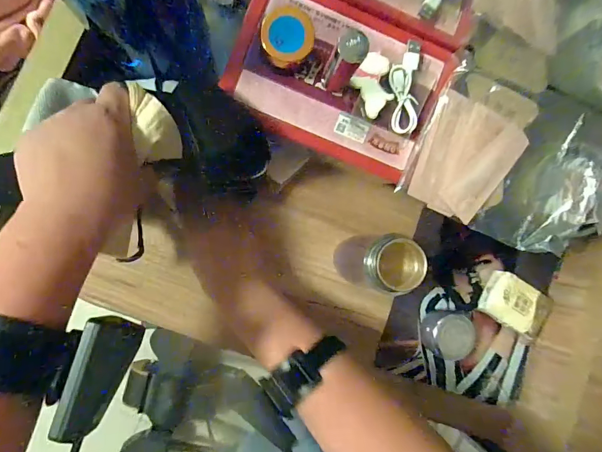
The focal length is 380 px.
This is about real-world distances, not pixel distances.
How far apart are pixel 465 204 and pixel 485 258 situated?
15.2 centimetres

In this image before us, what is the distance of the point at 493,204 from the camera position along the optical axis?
37.7 cm

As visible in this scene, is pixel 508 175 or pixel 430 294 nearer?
pixel 508 175

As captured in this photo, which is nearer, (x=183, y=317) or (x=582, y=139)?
(x=582, y=139)

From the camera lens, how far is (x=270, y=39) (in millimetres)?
306

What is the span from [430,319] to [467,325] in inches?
1.66

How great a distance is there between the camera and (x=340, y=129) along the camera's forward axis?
347mm

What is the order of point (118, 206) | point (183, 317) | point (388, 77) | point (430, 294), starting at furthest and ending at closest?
1. point (430, 294)
2. point (183, 317)
3. point (388, 77)
4. point (118, 206)

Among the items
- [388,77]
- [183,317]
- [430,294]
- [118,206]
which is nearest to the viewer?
[118,206]

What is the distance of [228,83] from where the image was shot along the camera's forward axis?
13.22 inches

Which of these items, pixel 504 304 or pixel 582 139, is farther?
pixel 504 304

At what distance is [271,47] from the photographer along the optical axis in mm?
308

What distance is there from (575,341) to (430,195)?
0.276 m

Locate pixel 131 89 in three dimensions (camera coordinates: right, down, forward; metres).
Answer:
(-0.136, -0.109, 0.295)

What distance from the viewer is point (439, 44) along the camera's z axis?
0.350 meters

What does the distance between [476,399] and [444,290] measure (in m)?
0.142

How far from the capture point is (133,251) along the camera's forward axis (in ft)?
1.109

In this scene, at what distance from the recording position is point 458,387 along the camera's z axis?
0.473m

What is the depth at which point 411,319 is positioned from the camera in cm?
46.8

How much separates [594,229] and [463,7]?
0.246 m

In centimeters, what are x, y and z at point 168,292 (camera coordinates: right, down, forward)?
(-15.1, 7.5, 42.4)

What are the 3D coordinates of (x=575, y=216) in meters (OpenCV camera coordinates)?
(0.266, -0.009, 0.375)
